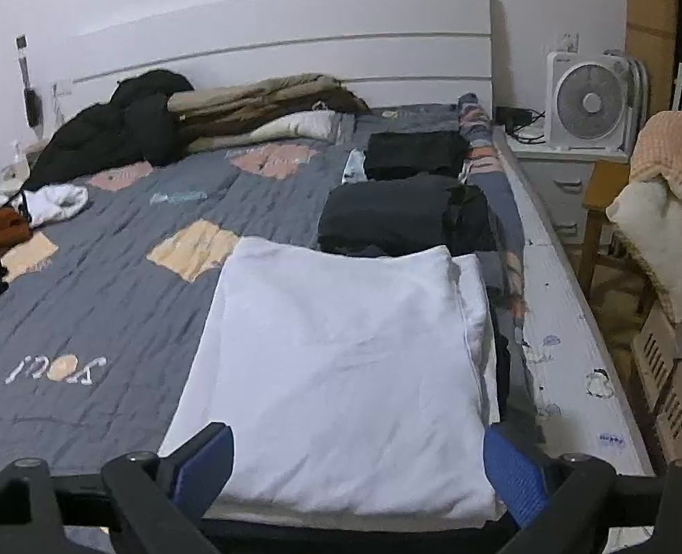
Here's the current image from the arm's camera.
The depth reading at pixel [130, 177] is 5 feet.
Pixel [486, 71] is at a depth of 6 feet.
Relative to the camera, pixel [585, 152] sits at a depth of 5 feet.
